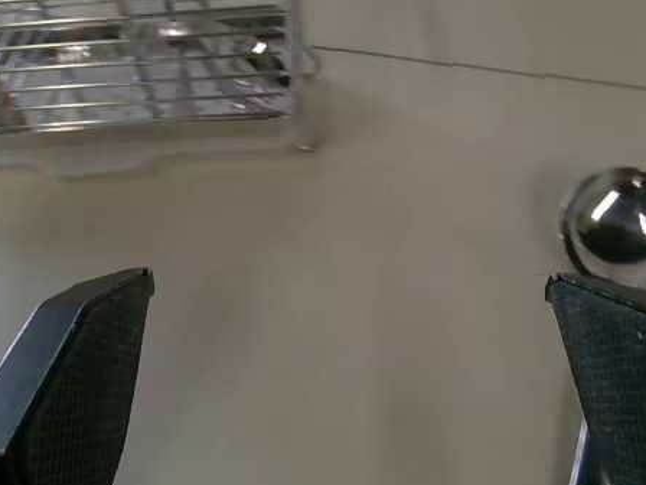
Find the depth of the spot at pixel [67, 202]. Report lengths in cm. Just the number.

26.6

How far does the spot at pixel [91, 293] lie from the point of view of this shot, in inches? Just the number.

3.1

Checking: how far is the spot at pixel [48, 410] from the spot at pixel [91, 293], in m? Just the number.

0.023

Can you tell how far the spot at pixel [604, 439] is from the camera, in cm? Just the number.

8.8

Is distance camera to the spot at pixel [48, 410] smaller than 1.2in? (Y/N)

N

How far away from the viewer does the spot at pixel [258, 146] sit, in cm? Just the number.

28.1

